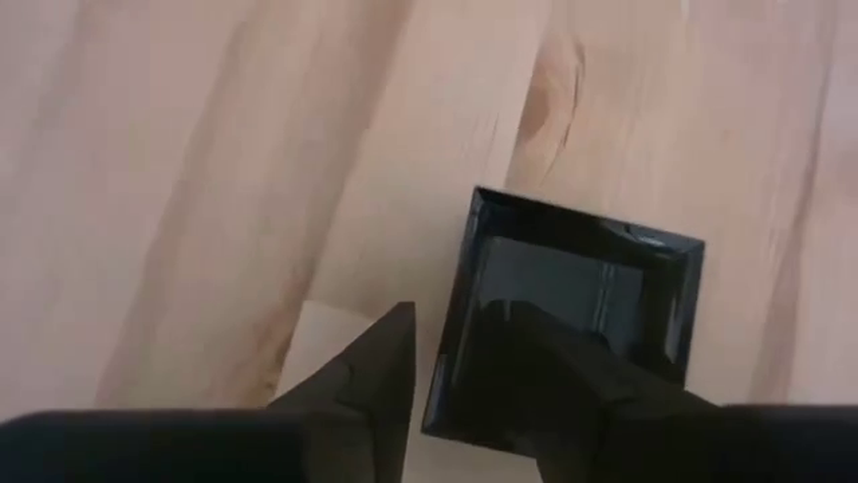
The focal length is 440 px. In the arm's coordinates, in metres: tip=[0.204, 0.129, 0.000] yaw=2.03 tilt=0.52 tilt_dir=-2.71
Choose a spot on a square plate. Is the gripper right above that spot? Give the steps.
Square plate: pixel (577, 315)
Where the gripper would land: (467, 318)
Offset right in the image: about 0.028 m
Offset up in the image: about 0.001 m
Image right, in the arm's axes = (cos(yaw), sin(yaw)) = (cos(2.03), sin(2.03)) = (-0.443, 0.896)
Image up, in the arm's axes = (-sin(yaw), cos(yaw)) = (-0.896, -0.443)
Move = offset right * image right + offset up * image up = 0.028 * (-0.443, 0.896) + 0.001 * (-0.896, -0.443) = (-0.013, 0.025) m
Goal = tip + move = (0.204, 0.129) + (-0.013, 0.025) = (0.191, 0.154) m
Distance to move = sqrt((-0.013)^2 + 0.025^2) = 0.028 m
Lined up (within 0.02 m)? 0.028 >= 0.02, so no
